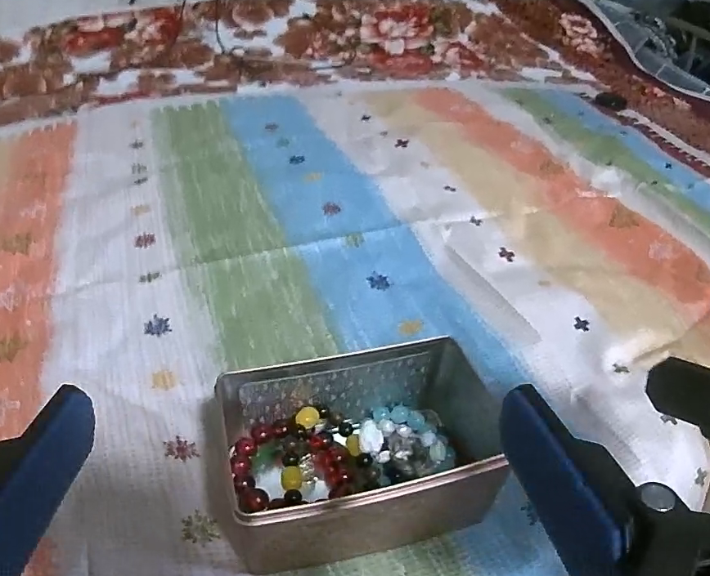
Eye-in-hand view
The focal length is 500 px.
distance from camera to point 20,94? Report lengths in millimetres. Around 719 millimetres.
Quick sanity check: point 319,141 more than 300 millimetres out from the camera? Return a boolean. true
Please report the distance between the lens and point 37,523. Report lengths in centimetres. I'd estimate 7.4 centimetres.
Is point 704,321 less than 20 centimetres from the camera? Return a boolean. false
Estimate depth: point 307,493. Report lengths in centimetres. Around 27.2 centimetres.
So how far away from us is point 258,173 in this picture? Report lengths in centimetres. 56.4 centimetres from the camera.
